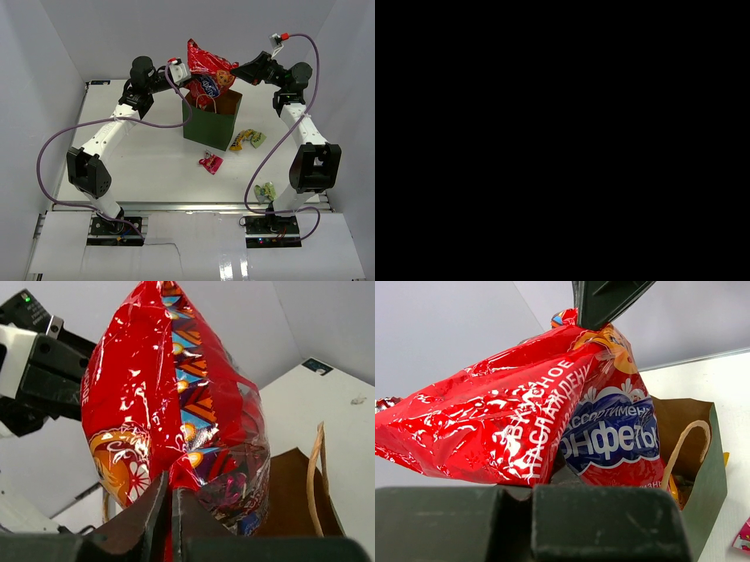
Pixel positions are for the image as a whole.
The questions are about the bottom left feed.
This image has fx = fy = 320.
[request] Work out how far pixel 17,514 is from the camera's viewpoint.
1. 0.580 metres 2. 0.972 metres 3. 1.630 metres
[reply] 1. 0.580 metres
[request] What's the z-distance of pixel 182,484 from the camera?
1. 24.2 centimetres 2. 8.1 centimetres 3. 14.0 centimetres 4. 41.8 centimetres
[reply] 3. 14.0 centimetres
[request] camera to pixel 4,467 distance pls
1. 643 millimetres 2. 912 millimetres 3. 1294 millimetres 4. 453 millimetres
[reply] 2. 912 millimetres
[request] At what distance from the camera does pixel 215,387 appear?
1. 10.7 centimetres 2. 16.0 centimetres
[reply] 2. 16.0 centimetres
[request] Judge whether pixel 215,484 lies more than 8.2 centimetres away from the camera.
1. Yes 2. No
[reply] 1. Yes
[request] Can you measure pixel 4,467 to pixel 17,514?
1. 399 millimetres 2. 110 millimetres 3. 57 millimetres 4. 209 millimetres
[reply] 1. 399 millimetres
